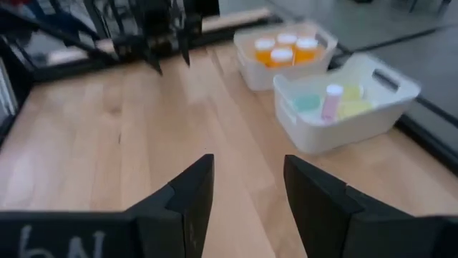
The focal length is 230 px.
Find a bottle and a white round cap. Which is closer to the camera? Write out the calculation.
Bottle: at (334, 89), depth ≈ 38.8 cm
White round cap: at (285, 38), depth ≈ 51.8 cm
Compare the depths: 38.8 < 51.8
Closer to the camera: bottle
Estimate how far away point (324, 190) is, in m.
0.071
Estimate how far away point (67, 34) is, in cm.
59.2
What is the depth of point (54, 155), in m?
0.432
